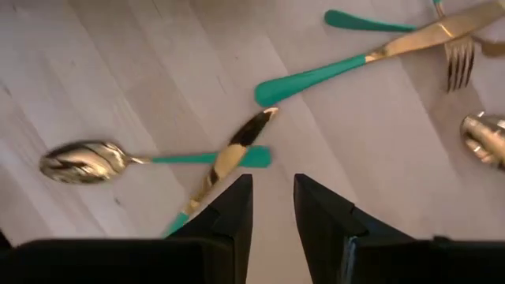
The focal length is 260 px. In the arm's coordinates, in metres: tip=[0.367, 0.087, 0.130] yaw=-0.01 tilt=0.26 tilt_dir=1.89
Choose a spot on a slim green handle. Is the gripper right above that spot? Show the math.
Slim green handle: pixel (339, 19)
Spot straight below the gripper: (275, 144)
Offset right in the picture: about 0.056 m
Offset up in the picture: about 0.113 m
Picture right, in the arm's axes = (cos(yaw), sin(yaw)) = (cos(-0.01), sin(-0.01)) = (1.000, -0.010)
Picture up, in the arm's axes = (-sin(yaw), cos(yaw)) = (0.010, 1.000)
Move = offset right * picture right + offset up * picture up = 0.056 * (1.000, -0.010) + 0.113 * (0.010, 1.000) = (0.057, 0.112) m
Goal = tip + move = (0.367, 0.087) + (0.057, 0.112) = (0.424, 0.199) m
Length of the move = sqrt(0.057^2 + 0.112^2) = 0.126 m
Lined up (within 0.02 m)? 0.126 >= 0.02, so no
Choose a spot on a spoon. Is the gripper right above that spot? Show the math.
Spoon: pixel (84, 162)
Spot straight below the gripper: (275, 144)
Offset right in the picture: about -0.166 m
Offset up in the picture: about -0.013 m
Picture right, in the arm's axes = (cos(yaw), sin(yaw)) = (cos(-0.01), sin(-0.01)) = (1.000, -0.010)
Picture up, in the arm's axes = (-sin(yaw), cos(yaw)) = (0.010, 1.000)
Move = offset right * picture right + offset up * picture up = -0.166 * (1.000, -0.010) + (-0.013) * (0.010, 1.000) = (-0.166, -0.011) m
Goal = tip + move = (0.367, 0.087) + (-0.166, -0.011) = (0.201, 0.076) m
Length of the move = sqrt((-0.166)^2 + (-0.011)^2) = 0.166 m
Lined up (within 0.02 m)? 0.166 >= 0.02, so no
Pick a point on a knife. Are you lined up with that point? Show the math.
Knife: pixel (463, 23)
Spot straight below the gripper: (275, 144)
Offset right in the picture: about 0.152 m
Offset up in the picture: about 0.103 m
Picture right, in the arm's axes = (cos(yaw), sin(yaw)) = (cos(-0.01), sin(-0.01)) = (1.000, -0.010)
Picture up, in the arm's axes = (-sin(yaw), cos(yaw)) = (0.010, 1.000)
Move = offset right * picture right + offset up * picture up = 0.152 * (1.000, -0.010) + 0.103 * (0.010, 1.000) = (0.153, 0.101) m
Goal = tip + move = (0.367, 0.087) + (0.153, 0.101) = (0.520, 0.188) m
Length of the move = sqrt(0.153^2 + 0.101^2) = 0.183 m
Lined up (within 0.02 m)? 0.183 >= 0.02, so no
